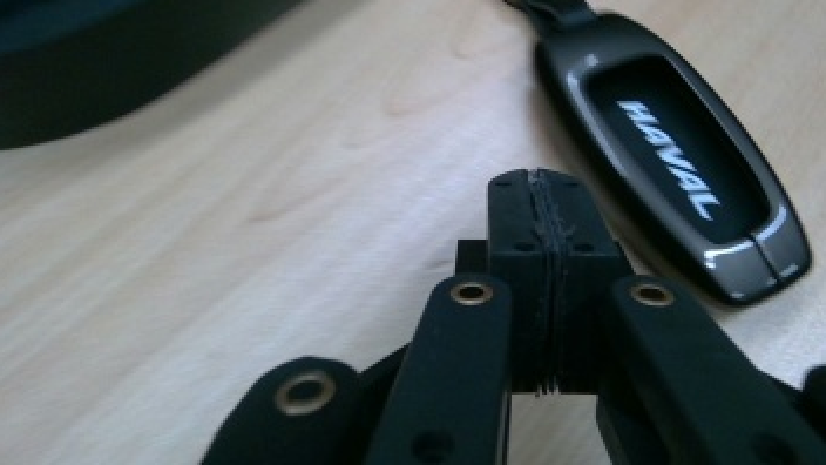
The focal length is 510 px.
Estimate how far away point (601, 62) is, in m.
0.137
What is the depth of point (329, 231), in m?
0.129
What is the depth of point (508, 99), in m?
0.149
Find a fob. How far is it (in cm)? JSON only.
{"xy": [672, 149], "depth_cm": 12.7}
